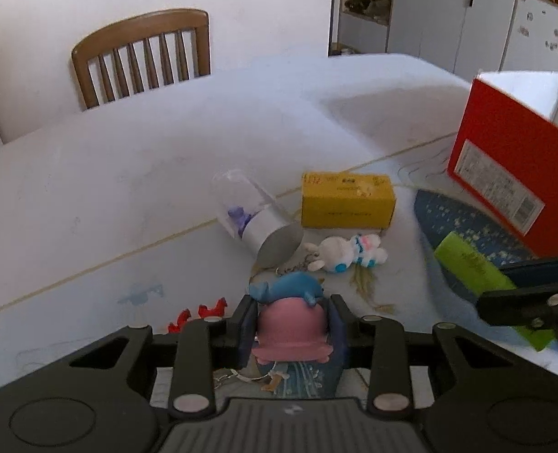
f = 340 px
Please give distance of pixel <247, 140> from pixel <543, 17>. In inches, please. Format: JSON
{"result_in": 77.4}
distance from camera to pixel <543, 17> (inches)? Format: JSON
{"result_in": 45.5}
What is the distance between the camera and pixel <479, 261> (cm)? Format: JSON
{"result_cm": 14.5}
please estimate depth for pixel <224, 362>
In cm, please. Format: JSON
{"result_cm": 9.7}
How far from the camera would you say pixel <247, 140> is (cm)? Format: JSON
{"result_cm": 34.9}
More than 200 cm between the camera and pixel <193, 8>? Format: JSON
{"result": false}
